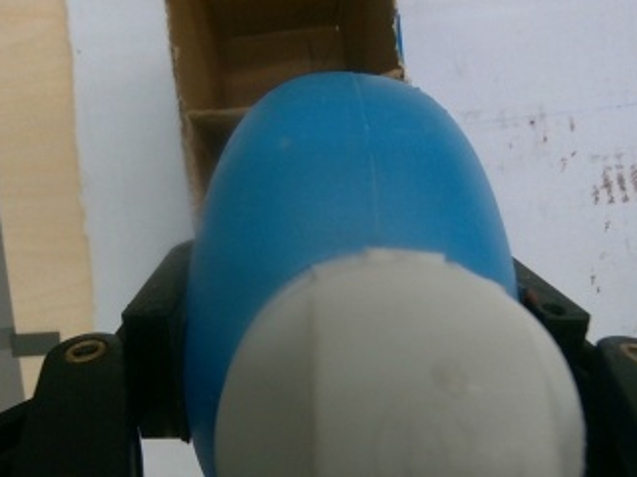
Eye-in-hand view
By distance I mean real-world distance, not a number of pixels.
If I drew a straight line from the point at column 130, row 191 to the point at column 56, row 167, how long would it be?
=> 7 cm
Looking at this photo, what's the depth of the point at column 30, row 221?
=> 37 cm
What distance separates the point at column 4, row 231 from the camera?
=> 37 cm
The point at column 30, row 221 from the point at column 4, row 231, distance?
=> 3 cm
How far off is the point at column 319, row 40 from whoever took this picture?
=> 34 cm
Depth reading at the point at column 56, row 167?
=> 36 cm
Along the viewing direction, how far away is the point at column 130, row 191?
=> 36 cm
